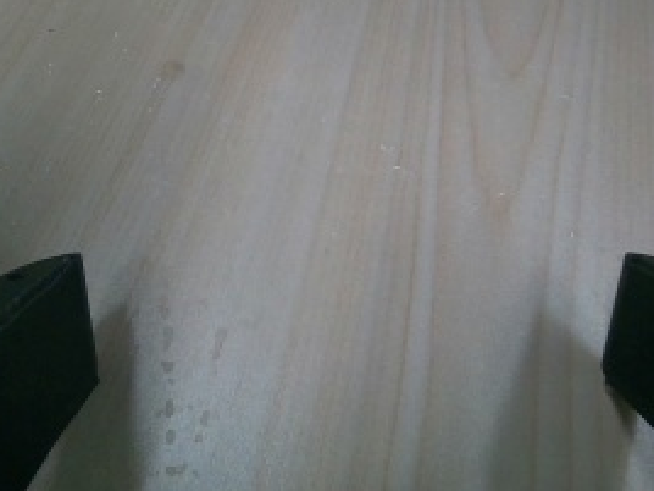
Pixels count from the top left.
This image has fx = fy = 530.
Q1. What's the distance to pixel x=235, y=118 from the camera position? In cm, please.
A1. 12.2 cm.

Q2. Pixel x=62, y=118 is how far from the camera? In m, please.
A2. 0.119 m.

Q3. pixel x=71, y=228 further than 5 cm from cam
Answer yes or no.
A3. Yes.

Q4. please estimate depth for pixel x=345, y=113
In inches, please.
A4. 4.9 in.

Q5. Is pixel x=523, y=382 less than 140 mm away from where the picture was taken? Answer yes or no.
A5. Yes.

